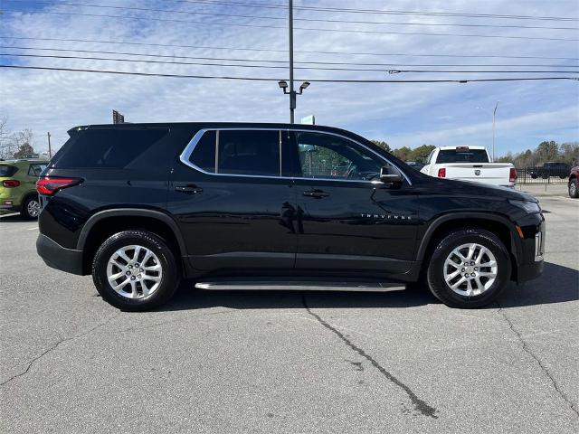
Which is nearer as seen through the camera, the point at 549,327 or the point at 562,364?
the point at 562,364

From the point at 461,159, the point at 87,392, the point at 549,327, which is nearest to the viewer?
the point at 87,392

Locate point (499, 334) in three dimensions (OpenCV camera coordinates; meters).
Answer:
(1.88, 1.04, 3.97)

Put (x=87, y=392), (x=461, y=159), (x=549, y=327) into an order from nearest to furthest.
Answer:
(x=87, y=392)
(x=549, y=327)
(x=461, y=159)

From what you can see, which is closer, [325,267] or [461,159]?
[325,267]

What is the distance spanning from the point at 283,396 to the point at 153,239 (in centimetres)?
230

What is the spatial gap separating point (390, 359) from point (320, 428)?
1.07m

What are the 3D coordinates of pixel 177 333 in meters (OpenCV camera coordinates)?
(-1.00, 1.04, 4.00)

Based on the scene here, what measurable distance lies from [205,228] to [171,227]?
352 millimetres

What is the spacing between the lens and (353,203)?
176 inches

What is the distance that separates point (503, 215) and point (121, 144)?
402cm

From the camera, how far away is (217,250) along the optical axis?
4.52 meters

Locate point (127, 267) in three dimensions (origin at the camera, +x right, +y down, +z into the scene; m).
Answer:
(-1.66, 0.51, 4.54)

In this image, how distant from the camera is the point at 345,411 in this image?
274 centimetres

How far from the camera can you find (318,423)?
2621mm

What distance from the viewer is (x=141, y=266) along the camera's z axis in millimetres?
4539

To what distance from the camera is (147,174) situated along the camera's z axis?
178 inches

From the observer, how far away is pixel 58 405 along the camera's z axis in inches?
111

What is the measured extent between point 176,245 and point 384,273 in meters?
2.17

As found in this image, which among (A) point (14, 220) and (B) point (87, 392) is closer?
(B) point (87, 392)

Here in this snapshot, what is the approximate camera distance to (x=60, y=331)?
4.06m

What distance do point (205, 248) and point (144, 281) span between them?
2.39 feet

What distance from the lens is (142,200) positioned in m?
4.46
